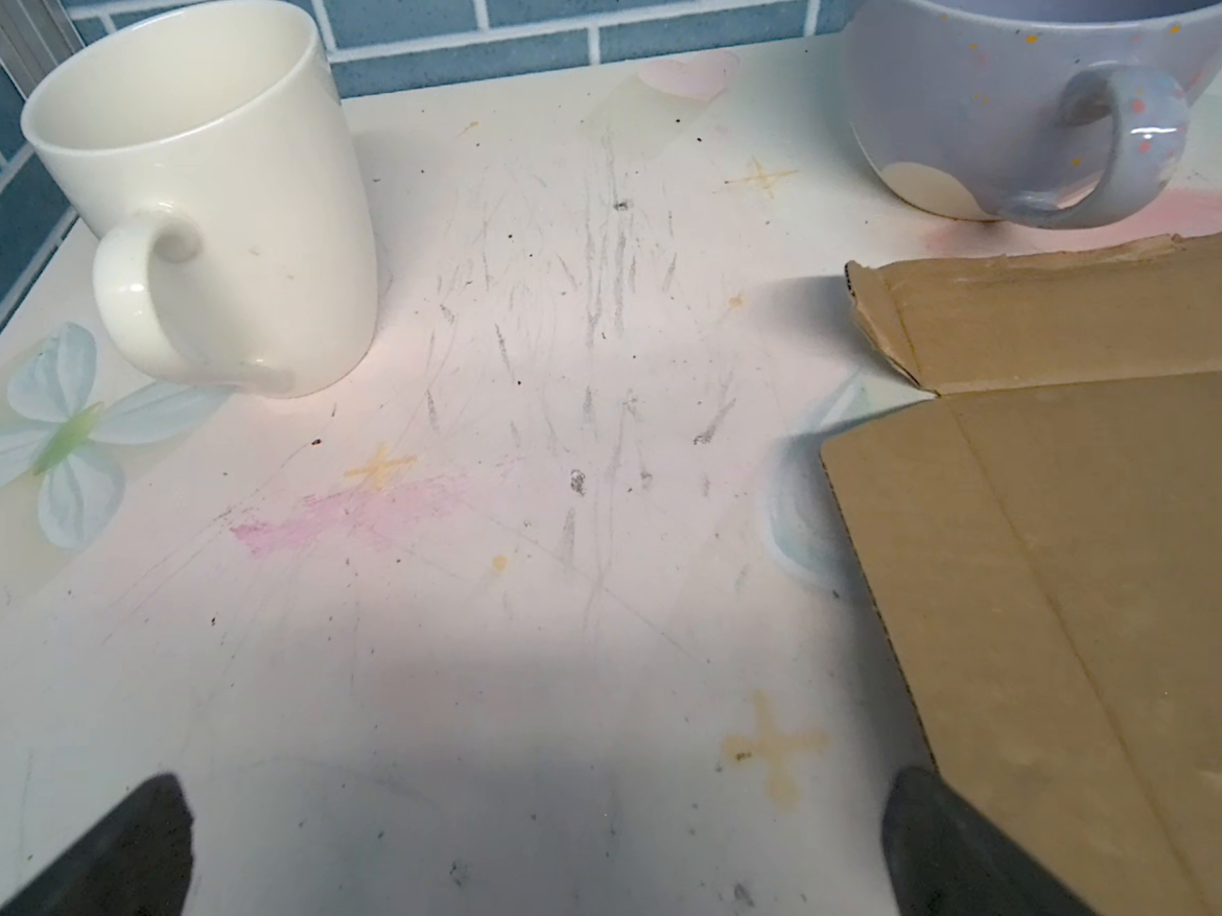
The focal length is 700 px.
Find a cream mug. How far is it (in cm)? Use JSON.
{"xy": [218, 186], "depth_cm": 18.3}
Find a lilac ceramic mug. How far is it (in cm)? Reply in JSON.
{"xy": [1068, 103], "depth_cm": 20.3}
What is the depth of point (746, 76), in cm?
35.5
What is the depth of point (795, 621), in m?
0.181
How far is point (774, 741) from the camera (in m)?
0.164
